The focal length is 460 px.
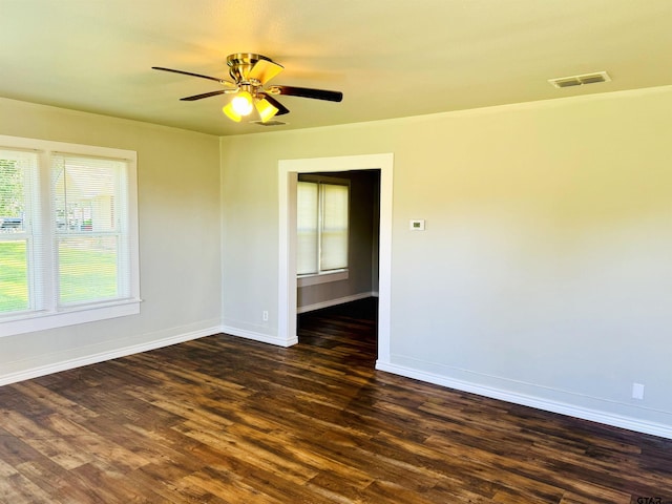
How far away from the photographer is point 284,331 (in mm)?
5480

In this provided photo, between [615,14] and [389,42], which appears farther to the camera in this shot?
[389,42]

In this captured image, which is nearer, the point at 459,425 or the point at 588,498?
the point at 588,498

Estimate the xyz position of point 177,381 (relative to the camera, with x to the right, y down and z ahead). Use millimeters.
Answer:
(-1465, 1202, 4289)

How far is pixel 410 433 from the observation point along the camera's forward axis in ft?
11.0

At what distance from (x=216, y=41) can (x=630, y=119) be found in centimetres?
289

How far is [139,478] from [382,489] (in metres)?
1.43

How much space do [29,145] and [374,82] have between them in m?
3.16

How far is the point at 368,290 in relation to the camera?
875 cm

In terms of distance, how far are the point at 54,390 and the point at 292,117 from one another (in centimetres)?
324

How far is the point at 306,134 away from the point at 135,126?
181 cm

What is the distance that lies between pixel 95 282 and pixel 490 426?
3977mm

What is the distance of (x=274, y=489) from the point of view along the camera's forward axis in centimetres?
264

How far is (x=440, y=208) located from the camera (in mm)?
4223

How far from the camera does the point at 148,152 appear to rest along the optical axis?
16.6 ft

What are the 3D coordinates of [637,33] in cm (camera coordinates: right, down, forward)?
(149, -108, 228)

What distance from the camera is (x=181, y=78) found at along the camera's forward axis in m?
3.17

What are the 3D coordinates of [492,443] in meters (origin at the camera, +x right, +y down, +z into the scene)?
(1.09, 1.33, 3.21)

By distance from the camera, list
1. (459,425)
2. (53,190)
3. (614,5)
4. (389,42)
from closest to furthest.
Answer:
(614,5) < (389,42) < (459,425) < (53,190)

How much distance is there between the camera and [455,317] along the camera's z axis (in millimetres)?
4199

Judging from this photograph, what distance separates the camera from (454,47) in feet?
8.29

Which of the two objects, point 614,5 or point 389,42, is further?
point 389,42

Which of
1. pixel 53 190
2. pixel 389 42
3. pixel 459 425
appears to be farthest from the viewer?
pixel 53 190
